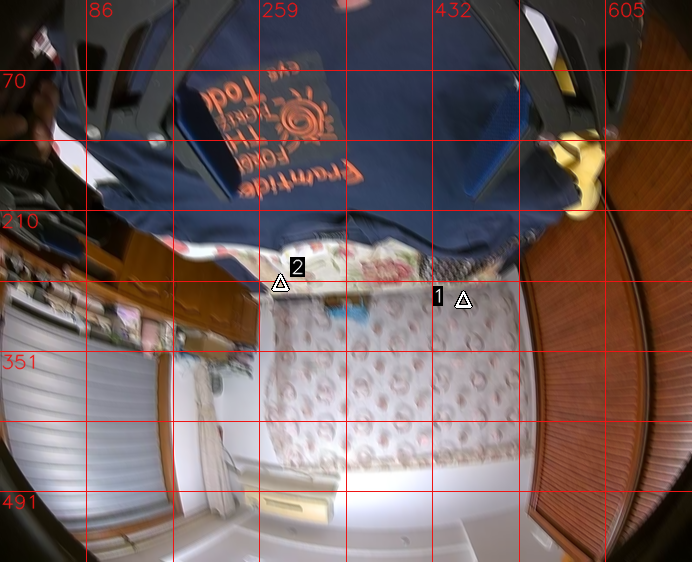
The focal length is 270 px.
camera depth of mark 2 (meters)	1.388
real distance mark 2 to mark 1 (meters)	1.419
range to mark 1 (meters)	2.002
